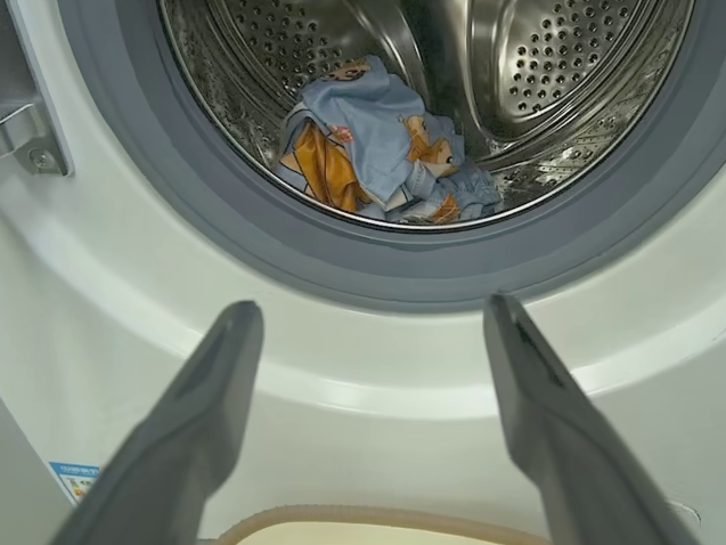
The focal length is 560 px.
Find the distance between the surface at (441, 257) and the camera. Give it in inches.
13.4 in

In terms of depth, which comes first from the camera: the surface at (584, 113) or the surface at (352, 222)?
the surface at (352, 222)

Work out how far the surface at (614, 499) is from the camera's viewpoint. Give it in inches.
2.5 in

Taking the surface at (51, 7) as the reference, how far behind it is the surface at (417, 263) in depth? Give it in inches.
4.2 in

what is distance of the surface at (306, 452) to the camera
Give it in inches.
16.1 in

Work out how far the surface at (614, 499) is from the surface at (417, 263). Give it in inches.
10.9 in

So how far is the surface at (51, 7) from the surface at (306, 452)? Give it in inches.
12.3 in

